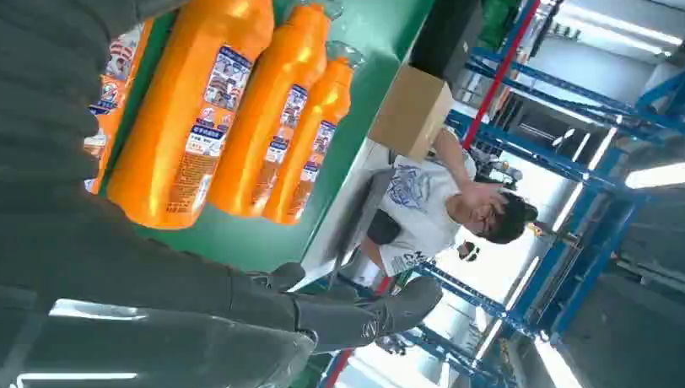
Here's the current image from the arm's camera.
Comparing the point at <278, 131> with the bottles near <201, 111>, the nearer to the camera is the bottles near <201, 111>.
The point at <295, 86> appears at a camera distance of 448 mm.
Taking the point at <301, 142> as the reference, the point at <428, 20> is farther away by 339 mm.
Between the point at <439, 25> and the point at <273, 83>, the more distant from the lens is the point at <439, 25>.
